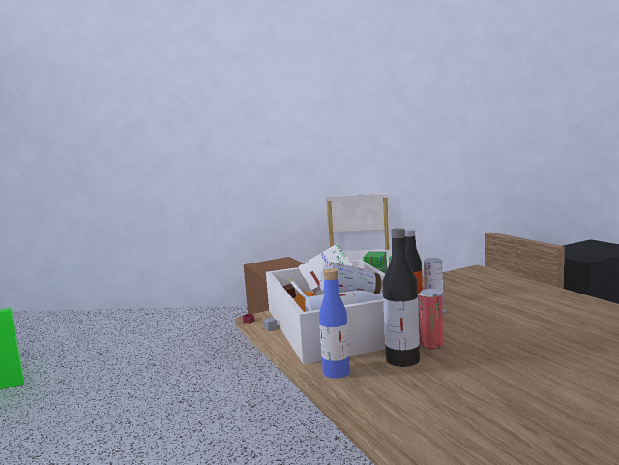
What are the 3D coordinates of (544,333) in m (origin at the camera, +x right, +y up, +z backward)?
(0.572, -0.246, -1.276)

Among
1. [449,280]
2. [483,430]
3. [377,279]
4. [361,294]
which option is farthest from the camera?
[449,280]

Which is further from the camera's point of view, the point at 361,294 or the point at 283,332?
the point at 283,332

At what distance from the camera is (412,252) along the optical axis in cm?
146.4

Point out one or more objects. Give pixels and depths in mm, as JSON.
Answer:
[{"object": "can", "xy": [433, 274], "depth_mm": 1495}, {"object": "box", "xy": [318, 264], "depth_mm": 1441}, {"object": "bottle", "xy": [334, 329], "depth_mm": 1099}]

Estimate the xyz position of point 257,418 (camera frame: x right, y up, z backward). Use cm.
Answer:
(-24.2, -86.5, -244.4)

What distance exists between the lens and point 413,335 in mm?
1143

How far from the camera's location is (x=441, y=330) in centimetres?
122.7

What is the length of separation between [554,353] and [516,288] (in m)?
0.478

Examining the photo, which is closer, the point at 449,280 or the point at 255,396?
the point at 449,280

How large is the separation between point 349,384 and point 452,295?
2.057 ft

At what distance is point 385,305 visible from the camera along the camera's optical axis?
3.775ft

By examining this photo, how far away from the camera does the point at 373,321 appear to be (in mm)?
1228

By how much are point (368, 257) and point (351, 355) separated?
18.13 inches

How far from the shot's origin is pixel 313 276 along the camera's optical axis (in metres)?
1.432

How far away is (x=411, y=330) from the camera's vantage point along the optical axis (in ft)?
3.736

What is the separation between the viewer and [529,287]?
1628mm

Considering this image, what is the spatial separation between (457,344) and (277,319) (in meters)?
0.494
